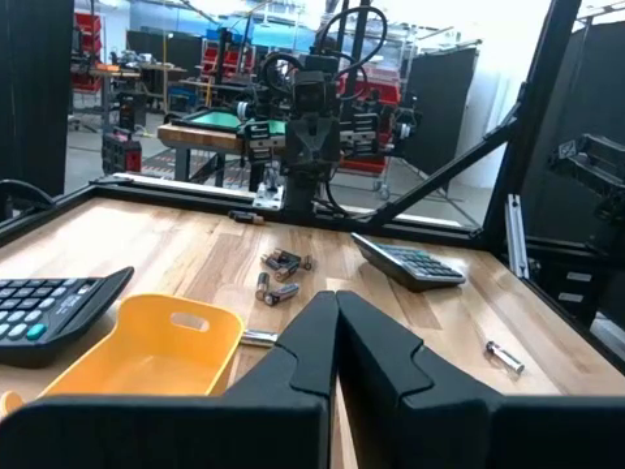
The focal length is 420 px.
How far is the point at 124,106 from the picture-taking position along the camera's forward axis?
462.6 cm

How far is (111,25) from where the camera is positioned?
14.489 feet

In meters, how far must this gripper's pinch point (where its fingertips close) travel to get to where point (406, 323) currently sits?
0.41

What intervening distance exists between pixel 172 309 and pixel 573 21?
2.364 ft

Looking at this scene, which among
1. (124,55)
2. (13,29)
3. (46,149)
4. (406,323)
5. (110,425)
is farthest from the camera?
(124,55)

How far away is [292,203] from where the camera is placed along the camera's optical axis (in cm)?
76.2

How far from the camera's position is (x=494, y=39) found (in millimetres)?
4044

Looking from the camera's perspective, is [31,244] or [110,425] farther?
[31,244]

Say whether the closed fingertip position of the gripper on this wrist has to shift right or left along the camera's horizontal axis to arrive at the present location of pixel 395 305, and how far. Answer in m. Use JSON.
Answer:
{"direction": "right", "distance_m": 0.096}

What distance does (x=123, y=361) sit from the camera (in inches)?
12.74

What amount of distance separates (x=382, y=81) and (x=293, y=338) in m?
4.05

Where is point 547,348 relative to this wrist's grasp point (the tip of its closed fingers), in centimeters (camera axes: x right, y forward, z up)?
(26.3, 37.8, -11.1)

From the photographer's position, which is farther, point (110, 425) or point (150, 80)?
point (150, 80)

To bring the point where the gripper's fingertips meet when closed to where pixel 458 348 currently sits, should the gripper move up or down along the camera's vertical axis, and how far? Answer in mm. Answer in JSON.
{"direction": "down", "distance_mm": 104}

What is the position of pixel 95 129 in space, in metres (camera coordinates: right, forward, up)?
(-2.661, 5.082, 1.285)

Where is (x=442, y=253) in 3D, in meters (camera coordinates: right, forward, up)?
(0.228, 0.750, -0.033)

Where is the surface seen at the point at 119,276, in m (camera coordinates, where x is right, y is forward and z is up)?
(-0.191, 0.410, -0.042)

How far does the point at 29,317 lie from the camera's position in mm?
345

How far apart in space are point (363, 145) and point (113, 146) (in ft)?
12.73

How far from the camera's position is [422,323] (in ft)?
1.64

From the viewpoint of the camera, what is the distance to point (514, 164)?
0.74 meters

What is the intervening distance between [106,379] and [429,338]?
0.33 m

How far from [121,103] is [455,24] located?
3.59m

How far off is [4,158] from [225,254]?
112.89 inches

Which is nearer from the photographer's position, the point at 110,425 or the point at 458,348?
the point at 110,425

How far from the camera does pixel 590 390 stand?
1.386 ft

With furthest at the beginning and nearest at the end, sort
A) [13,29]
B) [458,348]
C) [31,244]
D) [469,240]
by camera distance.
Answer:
[13,29] → [469,240] → [31,244] → [458,348]
